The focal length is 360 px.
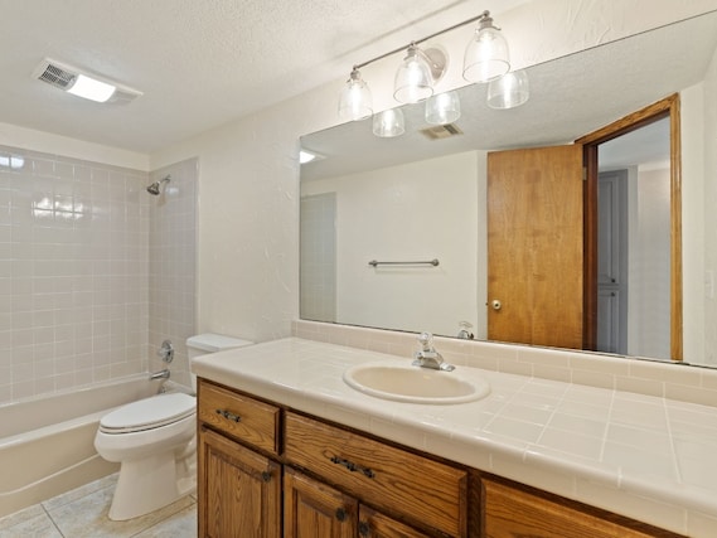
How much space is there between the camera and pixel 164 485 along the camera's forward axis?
187cm

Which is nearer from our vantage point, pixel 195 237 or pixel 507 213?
pixel 507 213

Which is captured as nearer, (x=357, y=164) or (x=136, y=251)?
(x=357, y=164)

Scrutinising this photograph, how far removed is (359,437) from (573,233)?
3.05ft

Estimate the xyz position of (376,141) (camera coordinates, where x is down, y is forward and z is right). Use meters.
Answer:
(-0.57, 1.62, 0.08)

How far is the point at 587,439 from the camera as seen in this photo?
75 centimetres

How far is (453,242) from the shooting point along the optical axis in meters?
1.43

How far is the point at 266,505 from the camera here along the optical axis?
1.14 m

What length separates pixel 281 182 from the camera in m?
1.92

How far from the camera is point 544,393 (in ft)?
3.36

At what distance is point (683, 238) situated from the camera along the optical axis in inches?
41.2

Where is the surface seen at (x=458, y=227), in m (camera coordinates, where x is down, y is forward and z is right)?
(-0.16, 1.41, 0.38)

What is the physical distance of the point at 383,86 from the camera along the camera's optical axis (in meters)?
1.53

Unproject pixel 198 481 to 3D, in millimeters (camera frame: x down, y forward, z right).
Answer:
(837, 1387, -631)

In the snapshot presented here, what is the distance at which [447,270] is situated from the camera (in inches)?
56.6

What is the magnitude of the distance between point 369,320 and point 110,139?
2272mm

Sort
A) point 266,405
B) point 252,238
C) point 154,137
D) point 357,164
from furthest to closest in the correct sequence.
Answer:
point 154,137 → point 252,238 → point 357,164 → point 266,405

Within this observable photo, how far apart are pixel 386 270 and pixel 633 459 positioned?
1067 mm

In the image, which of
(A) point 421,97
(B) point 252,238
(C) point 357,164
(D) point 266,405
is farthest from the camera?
(B) point 252,238

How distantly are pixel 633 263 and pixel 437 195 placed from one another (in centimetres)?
67

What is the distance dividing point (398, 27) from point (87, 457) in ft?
9.04

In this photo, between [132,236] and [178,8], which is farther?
[132,236]

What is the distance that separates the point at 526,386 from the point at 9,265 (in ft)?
9.58
